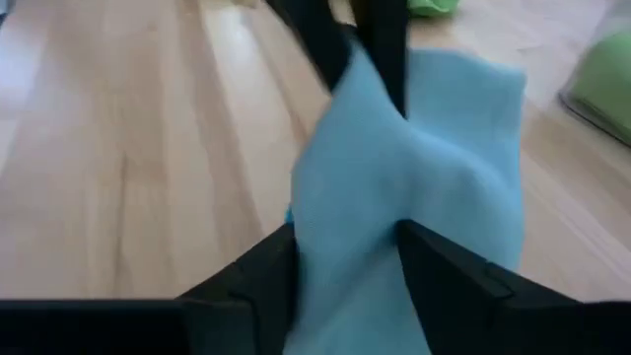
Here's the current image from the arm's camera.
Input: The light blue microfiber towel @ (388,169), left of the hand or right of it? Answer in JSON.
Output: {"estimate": "right"}
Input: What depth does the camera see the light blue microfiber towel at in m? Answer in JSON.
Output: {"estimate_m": 0.094}
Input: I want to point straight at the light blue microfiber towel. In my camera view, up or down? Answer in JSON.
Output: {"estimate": "up"}
